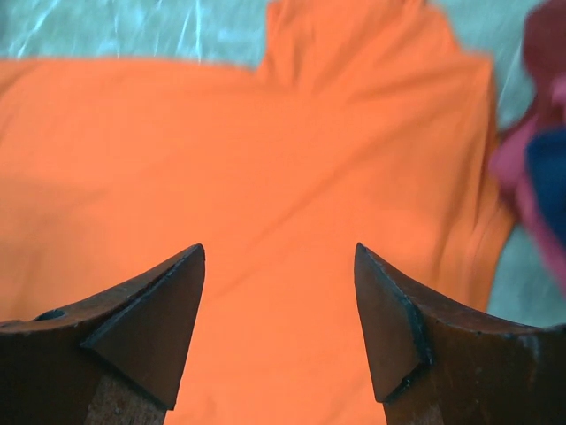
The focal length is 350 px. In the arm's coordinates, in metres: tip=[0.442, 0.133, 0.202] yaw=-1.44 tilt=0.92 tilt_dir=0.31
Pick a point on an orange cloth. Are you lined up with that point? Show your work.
Orange cloth: at (356, 137)
Spot straight below the gripper: (331, 235)
Gap right in the picture ~ 0.023 m
Gap up in the picture ~ 0.092 m
Picture right, in the arm's axes = (cos(yaw), sin(yaw)) = (cos(-1.44), sin(-1.44)) = (0.130, -0.991)
Picture up, in the arm's axes = (-sin(yaw), cos(yaw)) = (0.991, 0.130)
Move = gap right * picture right + gap up * picture up = 0.023 * (0.130, -0.991) + 0.092 * (0.991, 0.130) = (0.094, -0.011) m
New position = tip + move = (0.442, 0.133) + (0.094, -0.011) = (0.536, 0.122) m
Length of the move = sqrt(0.094**2 + (-0.011)**2) = 0.095 m
Lined up (within 0.02 m)? 0.095 >= 0.02, so no
